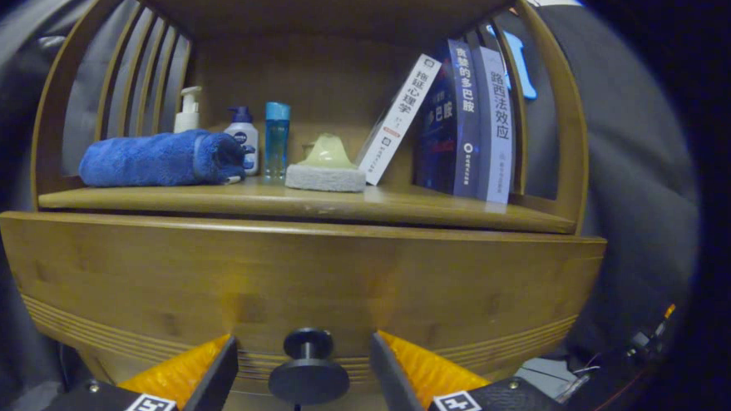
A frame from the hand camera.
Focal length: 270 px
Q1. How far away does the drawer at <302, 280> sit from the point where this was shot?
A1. about 13.3 cm

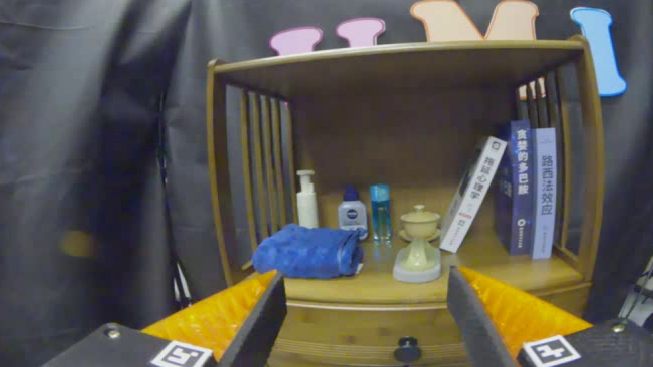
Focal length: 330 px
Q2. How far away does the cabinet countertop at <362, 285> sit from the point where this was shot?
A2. about 48.4 cm

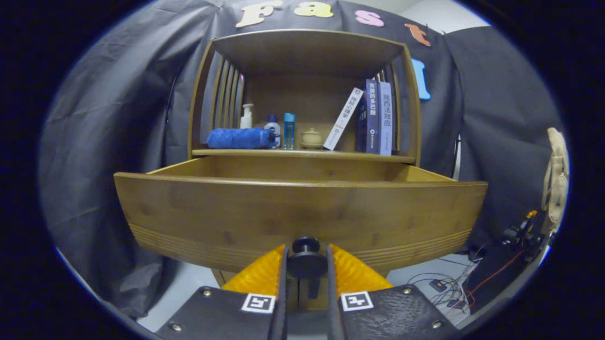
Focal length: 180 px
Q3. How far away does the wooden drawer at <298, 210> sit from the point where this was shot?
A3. about 15.3 cm

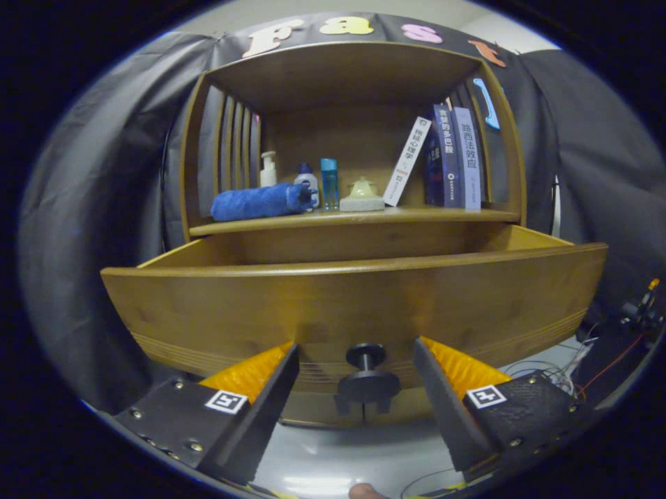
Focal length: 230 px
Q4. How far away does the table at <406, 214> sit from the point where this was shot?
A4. about 28.9 cm

